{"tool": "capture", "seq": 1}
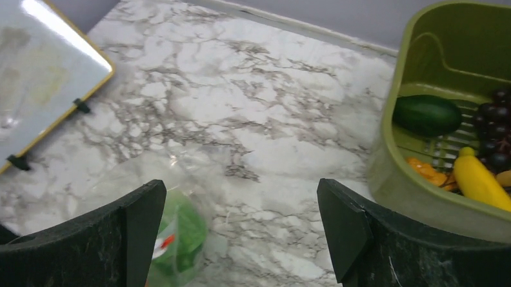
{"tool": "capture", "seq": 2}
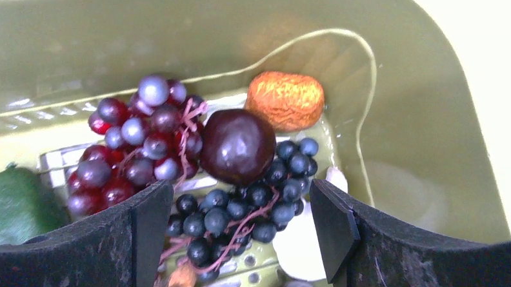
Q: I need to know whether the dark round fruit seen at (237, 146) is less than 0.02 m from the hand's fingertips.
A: No.
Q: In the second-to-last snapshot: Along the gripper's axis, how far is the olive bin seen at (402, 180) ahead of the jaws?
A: About 0.078 m.
